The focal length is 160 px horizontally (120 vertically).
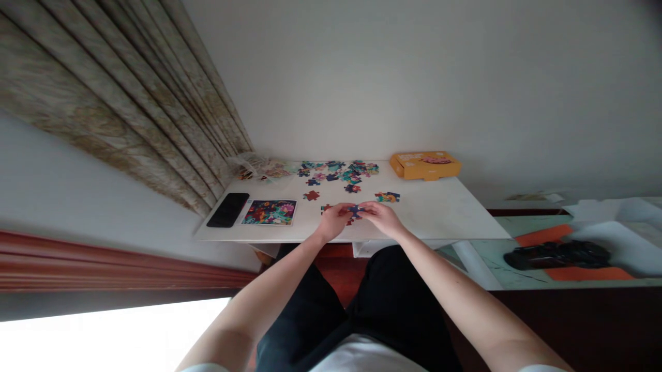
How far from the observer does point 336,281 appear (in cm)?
93.9

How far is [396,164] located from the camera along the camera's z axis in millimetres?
649

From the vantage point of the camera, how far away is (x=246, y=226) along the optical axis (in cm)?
49.0

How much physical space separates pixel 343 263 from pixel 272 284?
34.30 inches

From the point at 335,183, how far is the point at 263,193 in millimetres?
271

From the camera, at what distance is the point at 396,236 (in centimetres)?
36.6

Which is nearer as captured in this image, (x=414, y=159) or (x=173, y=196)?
(x=173, y=196)

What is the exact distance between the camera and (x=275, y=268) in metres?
0.30

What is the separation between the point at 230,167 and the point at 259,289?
22.14 inches

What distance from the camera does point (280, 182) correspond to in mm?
635

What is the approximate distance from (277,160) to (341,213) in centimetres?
43.8

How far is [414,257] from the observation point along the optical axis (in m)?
0.34

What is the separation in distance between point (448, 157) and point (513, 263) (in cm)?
58.6

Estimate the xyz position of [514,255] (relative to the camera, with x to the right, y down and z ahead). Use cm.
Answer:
(69.5, 34.2, 60.1)

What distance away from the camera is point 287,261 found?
0.31 meters

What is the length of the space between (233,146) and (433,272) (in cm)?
76.6

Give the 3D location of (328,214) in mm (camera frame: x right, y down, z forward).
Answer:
(1, 92, 396)

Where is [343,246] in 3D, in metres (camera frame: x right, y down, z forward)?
(0.106, 0.564, 1.137)

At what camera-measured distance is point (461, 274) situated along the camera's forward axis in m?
0.30
